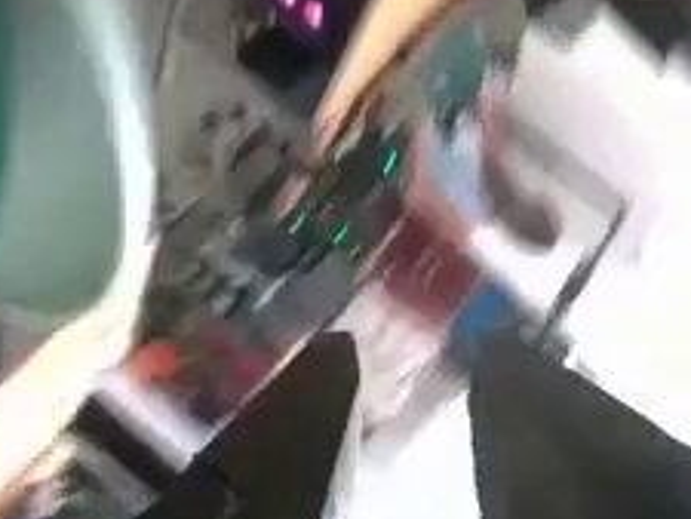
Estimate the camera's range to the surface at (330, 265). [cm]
Roughly 440.9 centimeters from the viewpoint.
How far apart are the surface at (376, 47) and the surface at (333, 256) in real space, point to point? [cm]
About 163.3 centimeters, straight-line.
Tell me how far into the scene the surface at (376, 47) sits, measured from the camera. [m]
It's 2.834 meters away.
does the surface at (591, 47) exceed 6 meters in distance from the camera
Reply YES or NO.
NO
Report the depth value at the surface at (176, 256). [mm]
Around 4610 millimeters.
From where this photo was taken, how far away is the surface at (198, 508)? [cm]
Maybe 6.8 centimeters.
